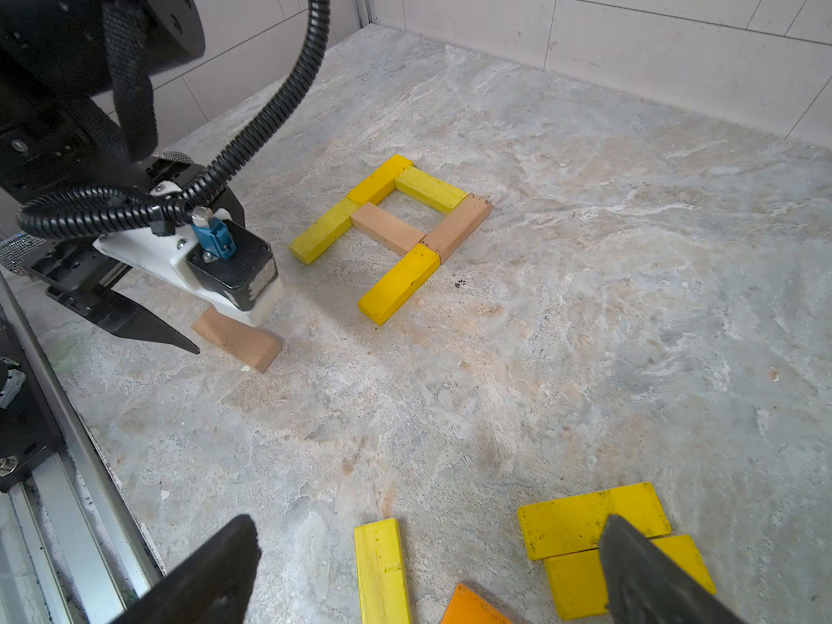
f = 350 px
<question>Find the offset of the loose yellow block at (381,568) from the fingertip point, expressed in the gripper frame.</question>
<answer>27 mm left; 144 mm down; 77 mm forward</answer>
